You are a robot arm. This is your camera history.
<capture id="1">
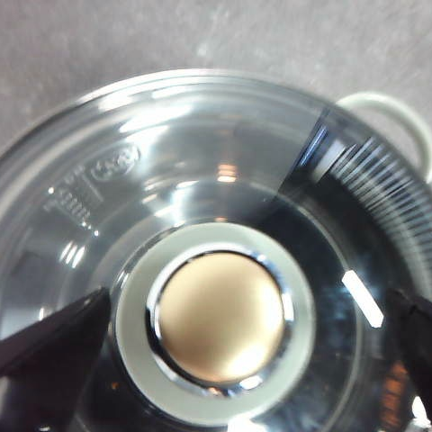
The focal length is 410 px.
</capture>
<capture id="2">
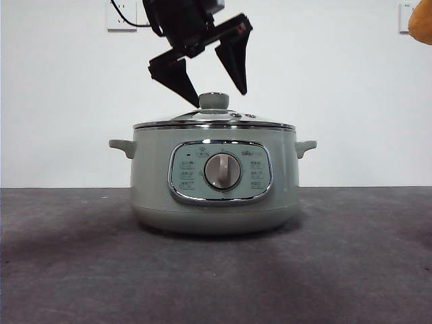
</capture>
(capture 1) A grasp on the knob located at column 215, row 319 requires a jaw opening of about 4.0 centimetres.
